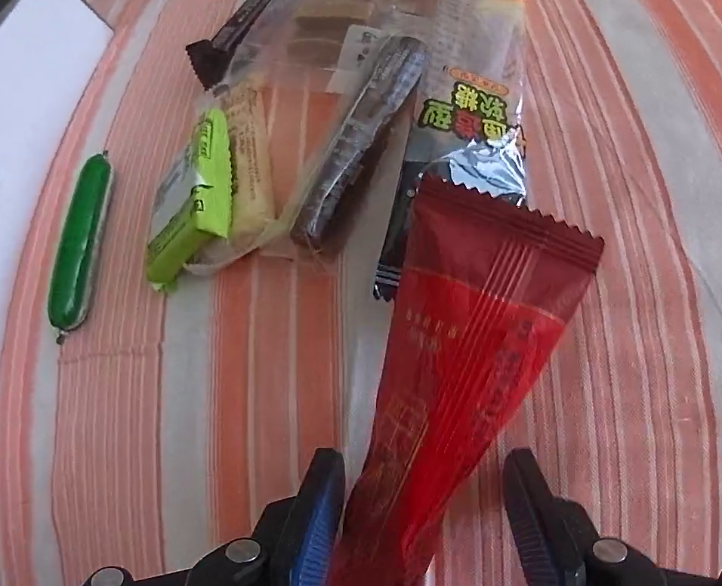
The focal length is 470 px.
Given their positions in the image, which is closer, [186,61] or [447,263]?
[447,263]

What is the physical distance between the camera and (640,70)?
0.464 ft

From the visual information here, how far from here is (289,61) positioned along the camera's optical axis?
7.34 inches

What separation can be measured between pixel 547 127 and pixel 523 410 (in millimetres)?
98

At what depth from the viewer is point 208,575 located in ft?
0.22

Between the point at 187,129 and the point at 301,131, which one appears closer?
the point at 301,131

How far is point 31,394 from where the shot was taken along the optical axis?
211 mm

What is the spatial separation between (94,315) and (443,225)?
7.49 inches

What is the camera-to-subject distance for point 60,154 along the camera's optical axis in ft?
0.92

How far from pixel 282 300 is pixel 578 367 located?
3.93 inches

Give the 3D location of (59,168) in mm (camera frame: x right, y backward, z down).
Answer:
(-216, -273, -93)

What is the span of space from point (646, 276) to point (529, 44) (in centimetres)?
10.9

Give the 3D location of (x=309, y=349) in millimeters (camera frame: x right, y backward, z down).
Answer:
(-17, -152, 18)

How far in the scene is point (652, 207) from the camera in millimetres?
125

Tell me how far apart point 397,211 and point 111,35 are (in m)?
0.37

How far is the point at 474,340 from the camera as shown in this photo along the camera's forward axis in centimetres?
8.1

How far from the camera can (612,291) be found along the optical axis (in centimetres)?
12.2

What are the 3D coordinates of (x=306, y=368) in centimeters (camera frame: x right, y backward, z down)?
(-1.8, -15.0, 2.4)

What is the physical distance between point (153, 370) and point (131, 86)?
8.17 inches

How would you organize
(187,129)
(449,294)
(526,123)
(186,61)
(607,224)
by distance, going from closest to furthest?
(449,294)
(607,224)
(526,123)
(187,129)
(186,61)

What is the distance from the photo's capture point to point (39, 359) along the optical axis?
0.21 meters

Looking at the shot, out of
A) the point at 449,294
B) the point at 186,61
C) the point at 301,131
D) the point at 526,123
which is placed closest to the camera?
the point at 449,294
